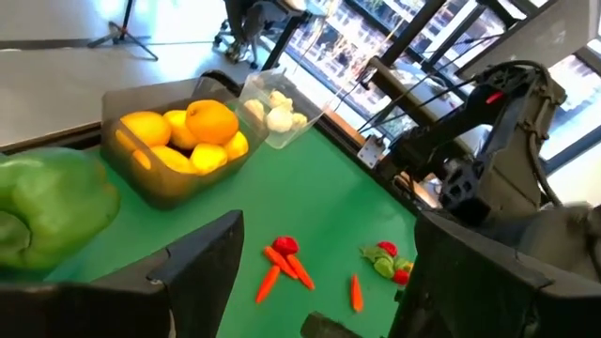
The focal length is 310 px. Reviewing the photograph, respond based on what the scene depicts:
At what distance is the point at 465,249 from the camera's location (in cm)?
8.0

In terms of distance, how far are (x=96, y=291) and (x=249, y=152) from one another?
0.43 m

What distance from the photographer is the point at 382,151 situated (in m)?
0.82

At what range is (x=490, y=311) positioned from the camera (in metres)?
0.07

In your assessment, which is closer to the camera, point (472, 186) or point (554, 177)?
point (472, 186)

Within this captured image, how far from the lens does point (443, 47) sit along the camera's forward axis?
2.81 meters

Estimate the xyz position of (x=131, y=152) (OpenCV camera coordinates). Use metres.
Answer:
(-0.187, -0.021, 0.330)

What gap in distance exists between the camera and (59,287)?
1.34 inches

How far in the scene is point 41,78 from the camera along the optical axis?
4.528 ft

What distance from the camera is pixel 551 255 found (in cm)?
16.3

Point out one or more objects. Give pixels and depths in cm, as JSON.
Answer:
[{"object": "green pepper", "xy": [47, 207], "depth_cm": 18.3}]

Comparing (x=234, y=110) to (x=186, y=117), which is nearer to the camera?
(x=186, y=117)

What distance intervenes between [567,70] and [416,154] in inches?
117.87

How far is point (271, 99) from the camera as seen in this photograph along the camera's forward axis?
0.60 metres

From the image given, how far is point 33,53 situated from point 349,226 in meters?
1.76

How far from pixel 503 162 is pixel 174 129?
0.38 meters

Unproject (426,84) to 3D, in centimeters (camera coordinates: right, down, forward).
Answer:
(47.4, -33.8, 116.3)
